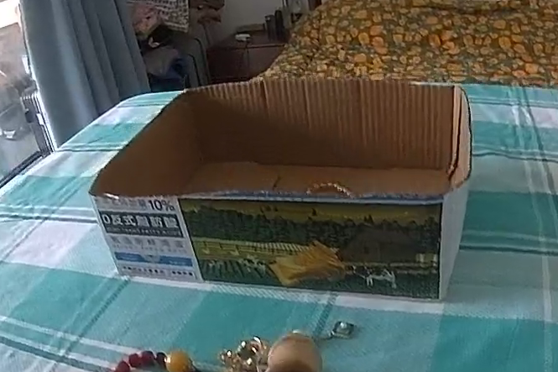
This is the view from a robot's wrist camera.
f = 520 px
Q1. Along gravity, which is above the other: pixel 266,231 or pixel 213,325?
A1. Pixel 266,231.

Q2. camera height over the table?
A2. 24.6 cm.

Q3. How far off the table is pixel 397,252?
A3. 4.0 cm.

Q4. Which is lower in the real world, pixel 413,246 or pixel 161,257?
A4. Pixel 161,257.

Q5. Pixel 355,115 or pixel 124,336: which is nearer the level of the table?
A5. Pixel 124,336.

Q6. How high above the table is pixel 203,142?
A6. 3.0 cm.

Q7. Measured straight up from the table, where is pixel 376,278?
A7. 1.6 cm.

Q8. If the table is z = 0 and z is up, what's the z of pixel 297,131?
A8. 4.0 cm.

